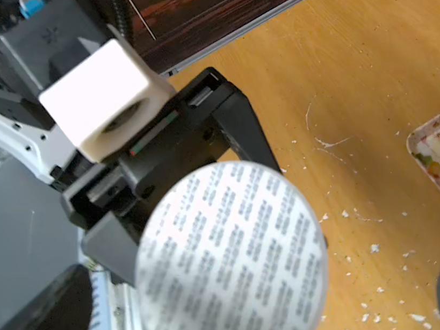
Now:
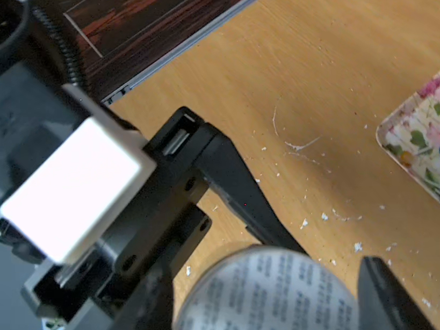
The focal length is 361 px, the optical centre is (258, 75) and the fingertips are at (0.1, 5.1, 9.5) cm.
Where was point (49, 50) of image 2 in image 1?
[100, 2]
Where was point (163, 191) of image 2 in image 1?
[182, 133]
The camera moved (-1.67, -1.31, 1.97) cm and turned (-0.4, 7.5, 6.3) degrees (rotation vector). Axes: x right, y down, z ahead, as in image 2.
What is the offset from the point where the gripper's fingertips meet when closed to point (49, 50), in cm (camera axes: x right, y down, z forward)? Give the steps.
Match in image 1: (100, 2)
Lens distortion: small, but non-square pixels can throw off triangulation
Estimated depth ≈ 16.7 cm
Right of the camera = (x - centre x) * depth / focal length = (49 - 258) * 16.7 / 361 = -9.7 cm
Down from the camera = (y - centre y) * depth / focal length = (50 - 75) * 16.7 / 361 = -1.2 cm
From the fingertips = (right, down, depth) - fingertips = (-9.7, -1.2, 16.7) - (0.1, 5.1, 9.5) = (-9.8, -6.3, 7.2) cm
Would closing now pinch that exact spot? no
